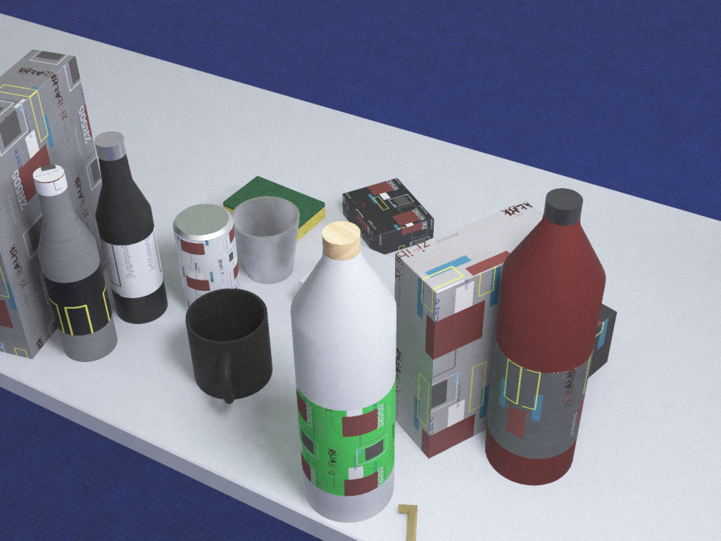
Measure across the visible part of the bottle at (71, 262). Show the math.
Real size ≈ 5.8 cm
Opposite edges: (42, 270), (99, 255)
Size in pixels = √((99 - 42)² + (270 - 255)²) = 59 px
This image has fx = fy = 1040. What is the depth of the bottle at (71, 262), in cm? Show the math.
Distance = focal length · real size / size in pixels = 1040 · 5.8 / 59 = 102.2 cm
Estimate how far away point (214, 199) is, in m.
1.375
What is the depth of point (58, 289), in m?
1.078
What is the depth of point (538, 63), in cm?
312.9
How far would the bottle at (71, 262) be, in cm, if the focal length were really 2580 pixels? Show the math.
Distance = focal length · real size / size in pixels = 2580 · 5.8 / 59 = 253.6 cm
